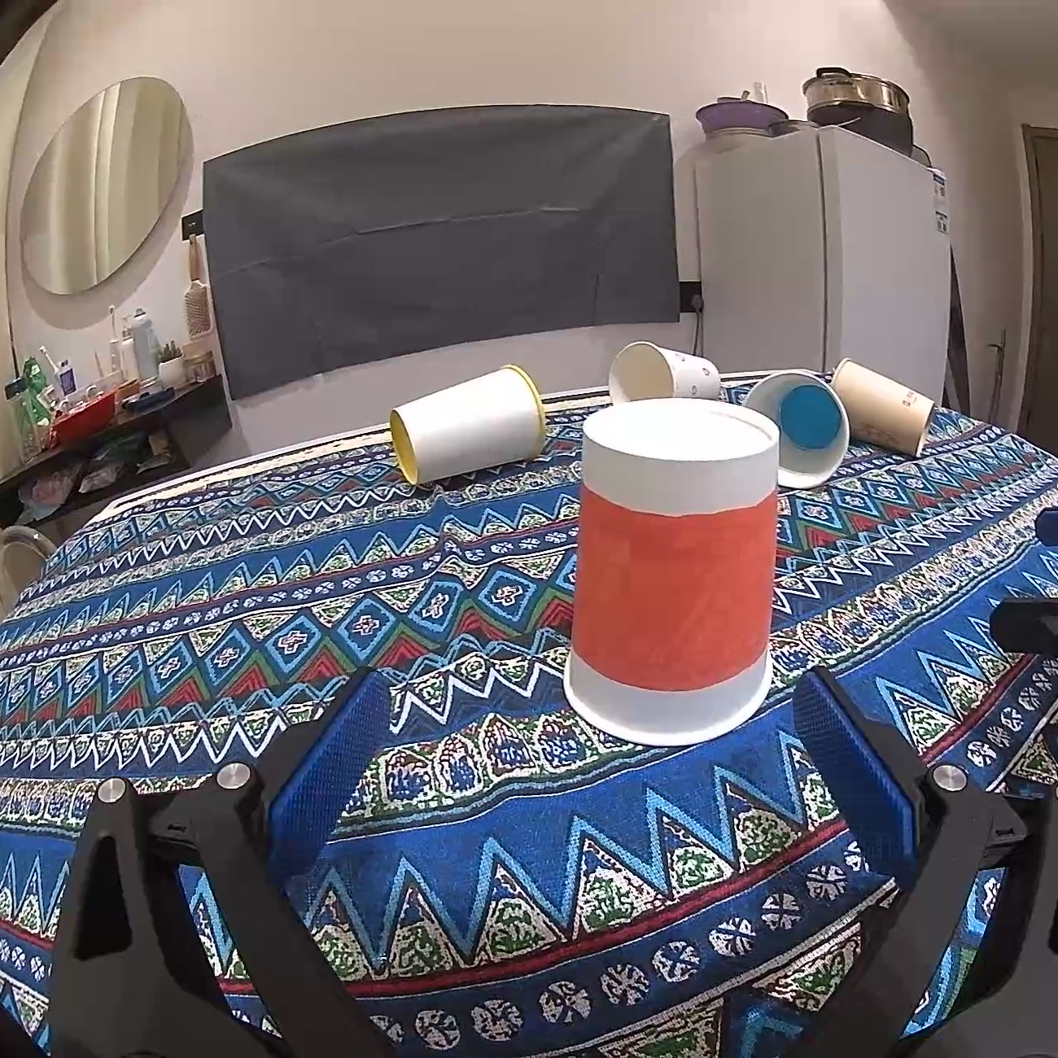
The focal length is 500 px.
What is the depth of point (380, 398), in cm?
106.7
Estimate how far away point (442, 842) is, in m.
0.12
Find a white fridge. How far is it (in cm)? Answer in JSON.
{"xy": [824, 233], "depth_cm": 79.5}
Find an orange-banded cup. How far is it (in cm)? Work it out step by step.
Pixel: (670, 662)
Opposite edges: (577, 566), (772, 578)
Apparent size = √((772 - 577)² + (578 - 566)²) = 195 px
Physical size ≈ 5.5 cm
Distance = focal length · physical size / apparent size = 500 · 5.5 / 195 = 14.1 cm
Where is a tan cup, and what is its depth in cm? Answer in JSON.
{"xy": [886, 413], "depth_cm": 34.5}
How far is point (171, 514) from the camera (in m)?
0.33
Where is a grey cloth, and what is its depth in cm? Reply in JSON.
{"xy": [398, 233], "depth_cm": 90.5}
